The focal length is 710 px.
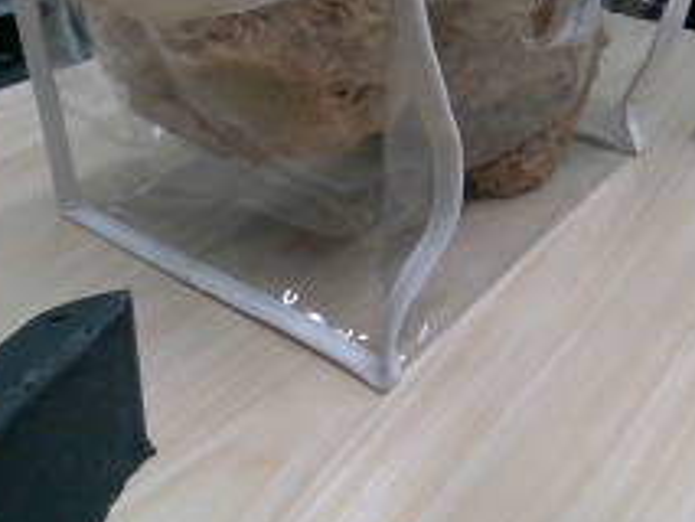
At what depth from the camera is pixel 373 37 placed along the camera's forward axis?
0.238 metres

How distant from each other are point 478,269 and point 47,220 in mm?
215

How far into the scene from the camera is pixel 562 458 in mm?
241

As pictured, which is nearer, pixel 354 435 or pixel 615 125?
pixel 354 435

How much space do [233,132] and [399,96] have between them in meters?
0.084

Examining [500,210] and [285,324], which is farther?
[500,210]

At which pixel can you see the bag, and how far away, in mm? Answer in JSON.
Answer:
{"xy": [230, 213], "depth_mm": 366}

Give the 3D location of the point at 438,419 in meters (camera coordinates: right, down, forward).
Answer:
(0.034, 0.058, 0.256)

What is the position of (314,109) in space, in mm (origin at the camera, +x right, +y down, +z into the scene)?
(-11, -53, 252)

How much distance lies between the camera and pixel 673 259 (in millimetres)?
330

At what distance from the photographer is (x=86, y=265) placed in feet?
1.091

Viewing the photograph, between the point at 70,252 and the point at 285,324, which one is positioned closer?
the point at 285,324

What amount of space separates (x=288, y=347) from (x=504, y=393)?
0.087m

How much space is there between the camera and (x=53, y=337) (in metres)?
0.081

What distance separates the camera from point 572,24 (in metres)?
0.318

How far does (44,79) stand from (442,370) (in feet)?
0.690

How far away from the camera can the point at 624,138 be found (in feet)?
1.393

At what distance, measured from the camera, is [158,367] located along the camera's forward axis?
0.280m
